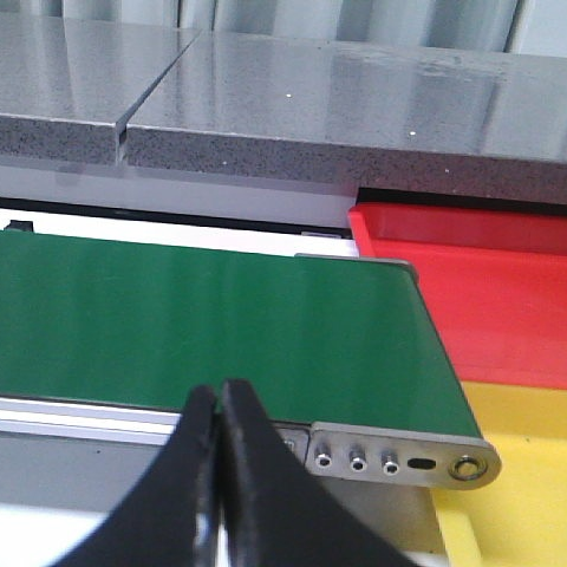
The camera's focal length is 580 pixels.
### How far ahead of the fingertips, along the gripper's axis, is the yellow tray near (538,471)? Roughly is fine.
approx. 17 centimeters

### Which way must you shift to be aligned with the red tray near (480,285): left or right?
right

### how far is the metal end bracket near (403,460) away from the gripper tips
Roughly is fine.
approx. 16 centimeters

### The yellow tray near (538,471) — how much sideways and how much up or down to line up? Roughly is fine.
right: 17 centimeters, down: 15 centimeters

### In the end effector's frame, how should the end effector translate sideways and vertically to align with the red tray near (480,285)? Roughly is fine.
right: 22 centimeters, down: 11 centimeters

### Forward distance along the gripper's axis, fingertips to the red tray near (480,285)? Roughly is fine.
approx. 36 centimeters

